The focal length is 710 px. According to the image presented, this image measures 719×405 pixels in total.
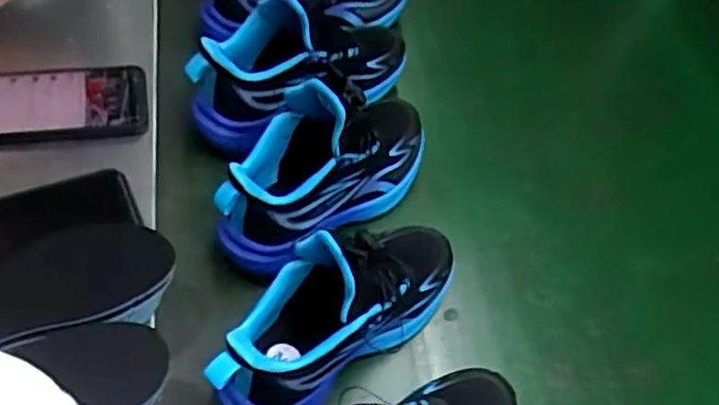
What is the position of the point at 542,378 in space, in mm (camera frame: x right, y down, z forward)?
(150, 145, 581)

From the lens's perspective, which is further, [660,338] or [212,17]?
[212,17]

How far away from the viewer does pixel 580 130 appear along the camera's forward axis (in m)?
0.767

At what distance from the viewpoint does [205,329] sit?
56.1cm

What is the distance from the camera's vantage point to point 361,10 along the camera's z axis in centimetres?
77.2

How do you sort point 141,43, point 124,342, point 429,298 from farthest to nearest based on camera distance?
point 141,43
point 429,298
point 124,342

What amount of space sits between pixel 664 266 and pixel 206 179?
1.405ft

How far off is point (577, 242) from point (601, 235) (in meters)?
0.029

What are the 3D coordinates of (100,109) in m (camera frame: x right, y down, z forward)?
(-0.238, -0.084, 0.640)

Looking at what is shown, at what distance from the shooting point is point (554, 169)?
2.365 ft

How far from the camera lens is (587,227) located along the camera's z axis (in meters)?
0.681

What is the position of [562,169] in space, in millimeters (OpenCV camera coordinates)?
(200, -31, 724)

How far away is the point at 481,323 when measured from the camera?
0.597 meters

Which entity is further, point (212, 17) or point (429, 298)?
point (212, 17)

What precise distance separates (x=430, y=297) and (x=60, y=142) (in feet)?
1.157

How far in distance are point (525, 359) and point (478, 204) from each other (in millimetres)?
162

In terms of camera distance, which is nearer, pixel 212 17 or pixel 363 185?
pixel 363 185

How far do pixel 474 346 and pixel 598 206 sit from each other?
8.32 inches

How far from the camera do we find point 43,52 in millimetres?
723

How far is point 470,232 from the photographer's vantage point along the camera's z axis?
656 millimetres

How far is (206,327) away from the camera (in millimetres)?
563

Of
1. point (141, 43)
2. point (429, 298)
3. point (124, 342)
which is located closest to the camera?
point (124, 342)

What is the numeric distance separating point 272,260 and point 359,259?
0.479 feet
